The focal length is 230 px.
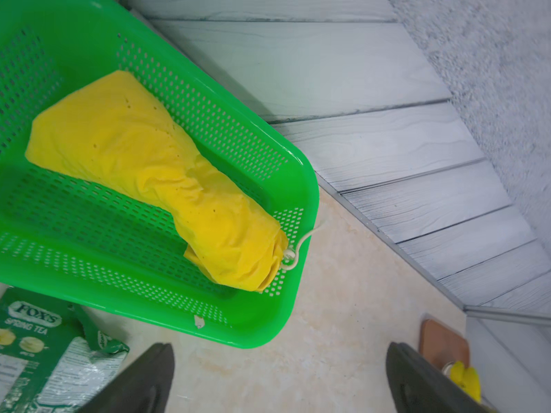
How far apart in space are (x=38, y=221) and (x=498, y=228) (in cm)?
77.2

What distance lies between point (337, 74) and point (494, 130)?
0.790 ft

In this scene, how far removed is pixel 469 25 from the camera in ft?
0.868

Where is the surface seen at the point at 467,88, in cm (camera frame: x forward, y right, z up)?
(31.3, 25.1, 14.4)

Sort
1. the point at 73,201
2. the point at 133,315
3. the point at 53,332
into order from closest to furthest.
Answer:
1. the point at 133,315
2. the point at 53,332
3. the point at 73,201

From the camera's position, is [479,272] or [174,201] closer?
[174,201]

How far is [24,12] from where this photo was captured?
213mm

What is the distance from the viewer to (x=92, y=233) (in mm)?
279

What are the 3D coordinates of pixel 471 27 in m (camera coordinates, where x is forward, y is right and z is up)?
(0.266, 0.215, 0.185)

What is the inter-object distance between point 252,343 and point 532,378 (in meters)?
0.877

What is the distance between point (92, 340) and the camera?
25.3cm

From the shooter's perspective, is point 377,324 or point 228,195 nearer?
point 228,195

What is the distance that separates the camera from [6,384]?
0.202 metres

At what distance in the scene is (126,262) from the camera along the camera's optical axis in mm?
292

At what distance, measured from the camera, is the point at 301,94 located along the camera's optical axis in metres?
0.355

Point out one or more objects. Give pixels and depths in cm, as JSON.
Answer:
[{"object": "shorts", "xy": [156, 178], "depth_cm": 25.6}]

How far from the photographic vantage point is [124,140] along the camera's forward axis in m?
0.250

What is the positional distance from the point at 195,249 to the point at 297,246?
137 millimetres
